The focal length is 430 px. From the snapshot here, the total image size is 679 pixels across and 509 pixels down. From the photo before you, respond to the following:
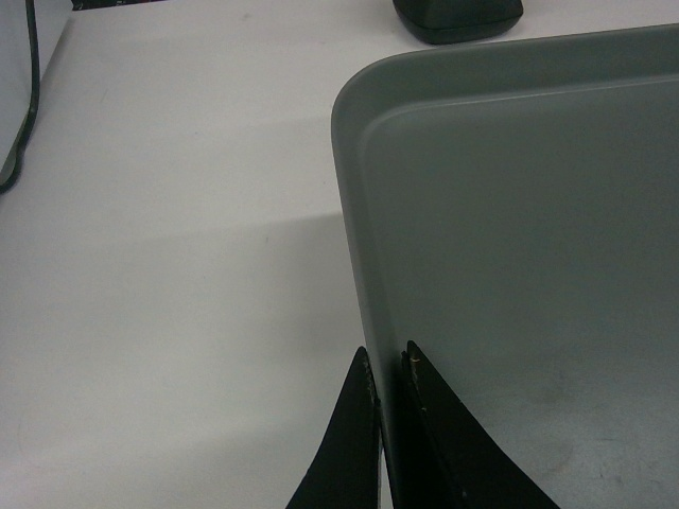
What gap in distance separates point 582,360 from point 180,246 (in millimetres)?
200

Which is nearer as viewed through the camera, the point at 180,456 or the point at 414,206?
the point at 414,206

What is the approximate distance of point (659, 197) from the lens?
0.422ft

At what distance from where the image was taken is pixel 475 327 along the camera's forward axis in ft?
0.357

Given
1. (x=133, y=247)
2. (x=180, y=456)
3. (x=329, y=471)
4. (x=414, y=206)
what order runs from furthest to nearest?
(x=133, y=247) → (x=180, y=456) → (x=414, y=206) → (x=329, y=471)

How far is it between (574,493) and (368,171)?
3.92 inches

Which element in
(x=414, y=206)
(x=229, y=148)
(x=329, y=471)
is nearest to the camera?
(x=329, y=471)

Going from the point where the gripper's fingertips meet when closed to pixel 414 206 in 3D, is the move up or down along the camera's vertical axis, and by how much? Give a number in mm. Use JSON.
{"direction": "up", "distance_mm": 40}

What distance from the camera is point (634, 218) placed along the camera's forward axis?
0.409ft

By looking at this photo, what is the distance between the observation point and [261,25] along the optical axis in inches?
16.05

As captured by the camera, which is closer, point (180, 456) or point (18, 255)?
point (180, 456)

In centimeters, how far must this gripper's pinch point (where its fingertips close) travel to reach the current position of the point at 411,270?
2.9

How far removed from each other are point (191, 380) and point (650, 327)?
170 mm

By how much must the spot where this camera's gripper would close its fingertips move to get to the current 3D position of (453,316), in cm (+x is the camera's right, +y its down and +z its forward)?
(1.9, -0.9, 1.1)

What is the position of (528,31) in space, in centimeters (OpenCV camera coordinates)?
(16.0, -20.4, 37.2)

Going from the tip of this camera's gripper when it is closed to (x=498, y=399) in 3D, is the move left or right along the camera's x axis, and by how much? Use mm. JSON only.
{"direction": "right", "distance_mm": 26}

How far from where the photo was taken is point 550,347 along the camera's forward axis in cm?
10.5

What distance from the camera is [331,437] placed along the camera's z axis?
0.070 m

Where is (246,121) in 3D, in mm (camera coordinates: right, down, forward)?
(-72, -102, 308)

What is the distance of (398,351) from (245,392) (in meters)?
0.102

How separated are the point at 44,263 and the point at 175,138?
0.120 metres

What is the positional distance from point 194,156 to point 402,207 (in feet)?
0.668

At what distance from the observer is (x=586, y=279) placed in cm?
11.4

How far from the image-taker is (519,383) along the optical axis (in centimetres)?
10.0

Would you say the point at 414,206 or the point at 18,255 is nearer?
the point at 414,206

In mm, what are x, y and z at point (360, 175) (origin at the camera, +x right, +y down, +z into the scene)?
(4, -27, 134)

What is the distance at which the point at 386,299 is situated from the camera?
113 millimetres
